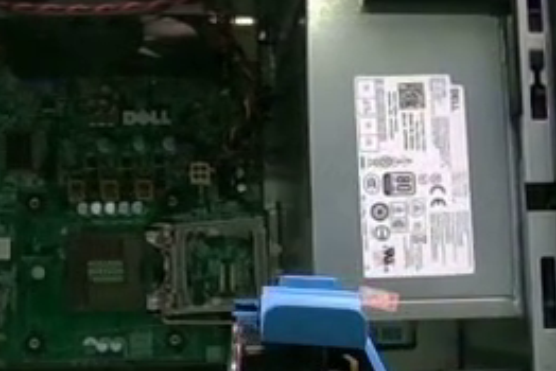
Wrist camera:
| true length of the power-supply box | 119 millimeters |
| farther from viewpoint the motherboard vs the power-supply box | the motherboard |
| the motherboard at pixel (60, 230) to the power-supply box at pixel (408, 164) dist | 210 millimeters |
| width of the power-supply box in scene | 79 millimeters |
